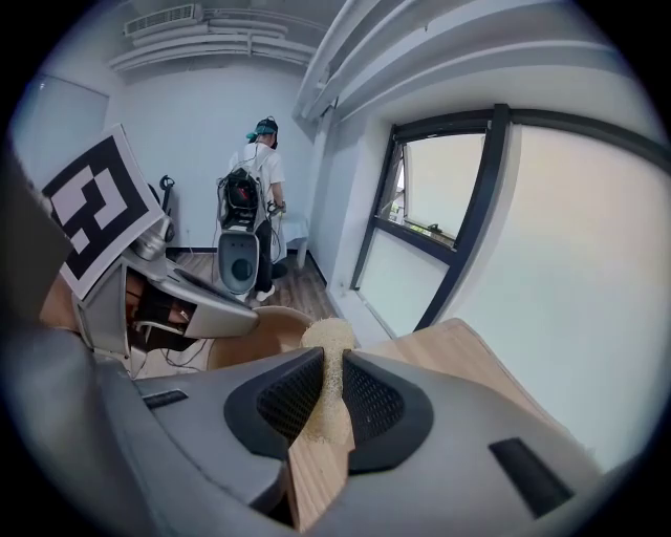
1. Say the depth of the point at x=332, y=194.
5.3 feet
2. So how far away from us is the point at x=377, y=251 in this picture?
4.8 feet
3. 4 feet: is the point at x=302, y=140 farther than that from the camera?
Yes
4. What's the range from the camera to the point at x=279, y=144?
5.3 feet
